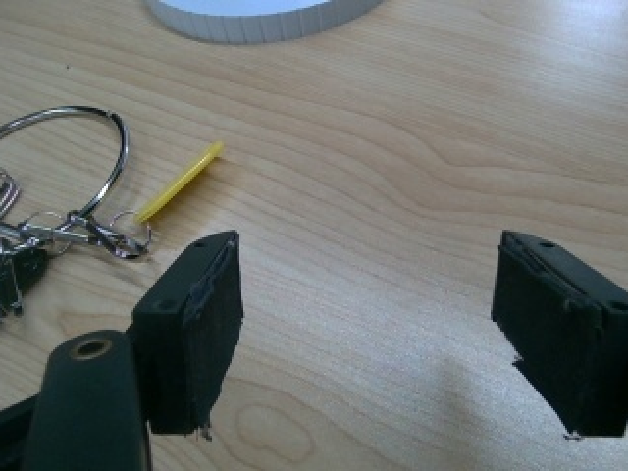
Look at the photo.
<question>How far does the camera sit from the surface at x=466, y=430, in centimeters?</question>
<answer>12.0</answer>
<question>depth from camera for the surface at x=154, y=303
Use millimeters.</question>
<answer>69</answer>
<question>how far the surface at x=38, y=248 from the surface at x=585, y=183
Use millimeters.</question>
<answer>210</answer>
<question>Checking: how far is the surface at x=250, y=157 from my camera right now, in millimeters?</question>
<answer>186</answer>
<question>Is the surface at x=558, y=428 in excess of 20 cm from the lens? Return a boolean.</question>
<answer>false</answer>
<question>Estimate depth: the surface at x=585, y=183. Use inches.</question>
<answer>6.3</answer>
